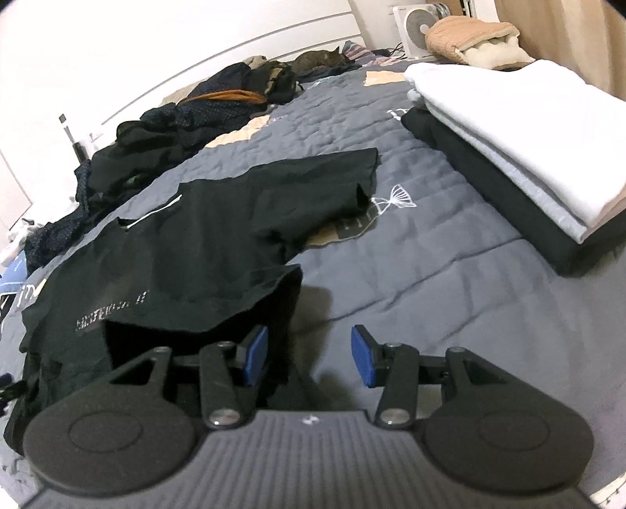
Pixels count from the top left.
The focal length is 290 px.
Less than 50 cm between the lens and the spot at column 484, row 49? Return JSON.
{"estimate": false}
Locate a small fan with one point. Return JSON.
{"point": [418, 23]}
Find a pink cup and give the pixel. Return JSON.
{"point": null}
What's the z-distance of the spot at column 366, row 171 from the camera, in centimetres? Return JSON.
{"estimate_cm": 35.3}
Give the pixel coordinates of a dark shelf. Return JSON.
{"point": null}
